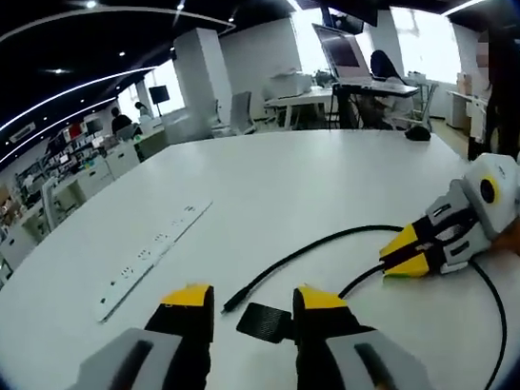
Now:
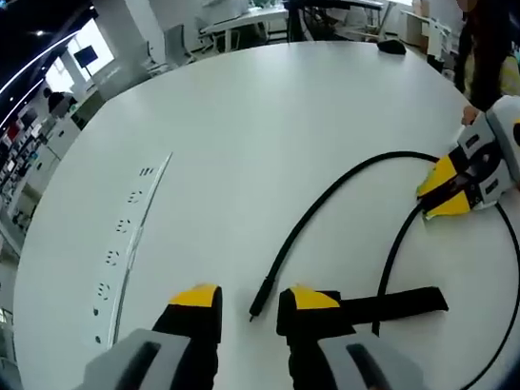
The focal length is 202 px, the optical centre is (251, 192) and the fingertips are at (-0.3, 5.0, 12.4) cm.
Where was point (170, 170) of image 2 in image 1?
[208, 213]
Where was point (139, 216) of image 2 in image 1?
[175, 235]
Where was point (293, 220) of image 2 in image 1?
[277, 260]
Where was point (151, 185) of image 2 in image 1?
[191, 219]
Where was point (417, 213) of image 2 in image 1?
[375, 272]
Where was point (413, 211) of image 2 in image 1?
[370, 270]
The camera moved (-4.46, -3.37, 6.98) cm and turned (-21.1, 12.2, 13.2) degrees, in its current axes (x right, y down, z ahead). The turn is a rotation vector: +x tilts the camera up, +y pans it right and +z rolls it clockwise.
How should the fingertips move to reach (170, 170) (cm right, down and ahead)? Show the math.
Same point in image 1: (208, 213)
Lens distortion: too large to triangulate
Depth by eye ≈ 24.7 cm
Right of the camera ≈ -10.5 cm
Down from the camera ≈ -2.8 cm
From the fingertips = (right, down, depth) − fingertips = (-10.5, -2.8, 24.7) − (-0.3, 5.0, 12.4) = (-10.2, -7.8, 12.3) cm
Would the fingertips close on that exact spot? no
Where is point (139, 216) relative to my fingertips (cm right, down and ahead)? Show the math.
Same point in image 1: (175, 235)
Lens distortion: too large to triangulate
Depth by eye ≈ 21.6 cm
Right of the camera ≈ -13.5 cm
Down from the camera ≈ 2.9 cm
From the fingertips = (right, down, depth) − fingertips = (-13.5, 2.9, 21.6) − (-0.3, 5.0, 12.4) = (-13.2, -2.1, 9.2) cm
Would the fingertips close on that exact spot? no
